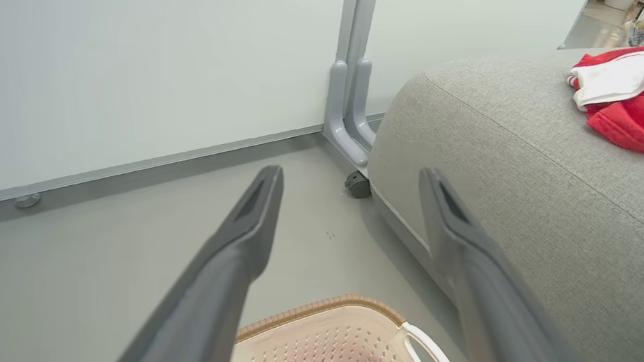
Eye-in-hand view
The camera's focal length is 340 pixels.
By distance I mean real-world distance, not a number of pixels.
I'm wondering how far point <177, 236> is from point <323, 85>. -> 40.3 centimetres
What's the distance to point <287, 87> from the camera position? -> 67.3 centimetres
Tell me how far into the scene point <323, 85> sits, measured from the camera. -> 71.6 centimetres
